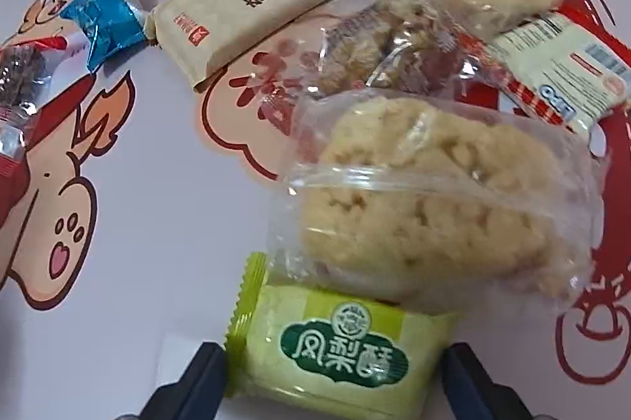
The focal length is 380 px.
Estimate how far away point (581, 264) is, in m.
0.102
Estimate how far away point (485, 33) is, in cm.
13.3
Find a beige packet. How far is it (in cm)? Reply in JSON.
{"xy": [244, 2], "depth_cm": 15.0}
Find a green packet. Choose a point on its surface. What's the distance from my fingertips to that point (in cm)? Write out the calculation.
Where the fingertips would meet: at (337, 352), depth ≈ 12.9 cm
Green packet: at (327, 352), depth ≈ 10.7 cm
Forward = object depth − fingertip depth = 10.7 − 12.9 = -2.2 cm
Right of the fingertips ≈ -0.3 cm
Down from the fingertips ≈ -0.6 cm
Straight-line distance = √(forward² + right² + down²) = √((-2.2)² + (-0.3)² + (-0.6)²) = 2.3 cm
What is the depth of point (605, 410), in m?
0.110
